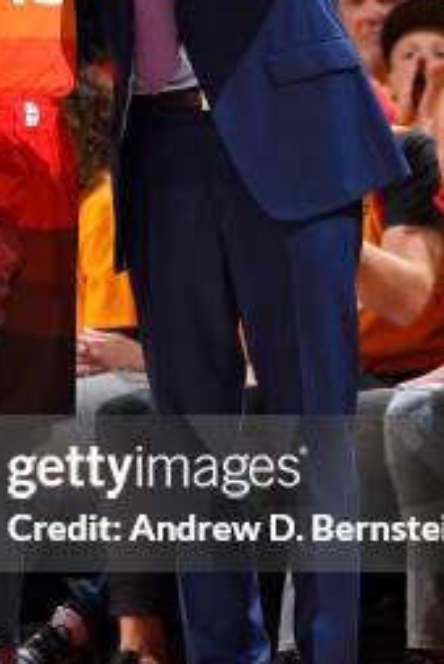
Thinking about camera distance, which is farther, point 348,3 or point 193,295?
point 348,3

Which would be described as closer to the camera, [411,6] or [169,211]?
[169,211]

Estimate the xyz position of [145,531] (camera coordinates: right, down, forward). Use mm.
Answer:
(-145, 379, 12097)

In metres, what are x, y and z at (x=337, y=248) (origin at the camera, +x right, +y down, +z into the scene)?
(0.19, -0.14, 10.28)

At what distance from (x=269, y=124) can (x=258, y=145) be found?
0.04 metres

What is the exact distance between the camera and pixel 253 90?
10204 millimetres

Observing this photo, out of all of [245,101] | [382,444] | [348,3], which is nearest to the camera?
[245,101]

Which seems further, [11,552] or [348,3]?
[348,3]

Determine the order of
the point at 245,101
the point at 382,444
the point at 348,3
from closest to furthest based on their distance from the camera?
the point at 245,101, the point at 382,444, the point at 348,3

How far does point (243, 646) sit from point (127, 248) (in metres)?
0.70

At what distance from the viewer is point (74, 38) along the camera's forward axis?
34.2 ft

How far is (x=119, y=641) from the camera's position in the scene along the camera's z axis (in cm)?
1354

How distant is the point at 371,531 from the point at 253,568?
74.0 inches

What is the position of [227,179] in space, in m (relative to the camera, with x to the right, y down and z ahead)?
(0.01, -0.25, 10.31)

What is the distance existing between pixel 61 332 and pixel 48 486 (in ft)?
5.80

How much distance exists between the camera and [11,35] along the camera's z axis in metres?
10.1

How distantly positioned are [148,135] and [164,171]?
0.28ft

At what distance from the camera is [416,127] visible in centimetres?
1325

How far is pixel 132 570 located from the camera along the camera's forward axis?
12.8 meters

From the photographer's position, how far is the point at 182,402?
10488mm

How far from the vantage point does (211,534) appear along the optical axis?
10.4 meters

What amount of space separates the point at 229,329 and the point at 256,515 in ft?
1.08

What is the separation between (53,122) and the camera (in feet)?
33.4
